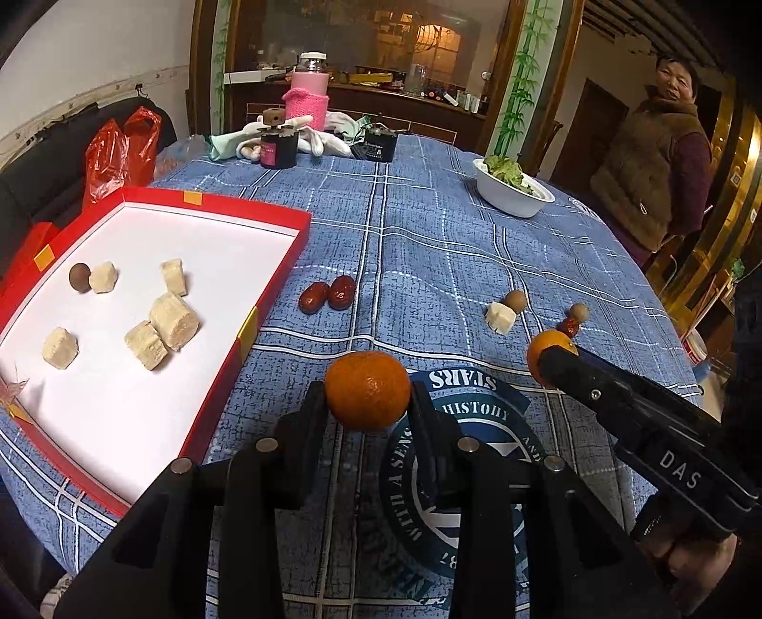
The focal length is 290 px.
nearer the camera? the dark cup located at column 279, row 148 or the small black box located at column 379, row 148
The dark cup
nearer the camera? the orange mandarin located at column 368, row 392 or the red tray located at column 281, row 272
The orange mandarin
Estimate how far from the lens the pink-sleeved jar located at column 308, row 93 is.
40 cm
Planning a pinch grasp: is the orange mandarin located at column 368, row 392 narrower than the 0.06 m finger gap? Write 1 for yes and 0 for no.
1
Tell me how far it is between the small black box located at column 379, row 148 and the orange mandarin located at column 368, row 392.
45 cm
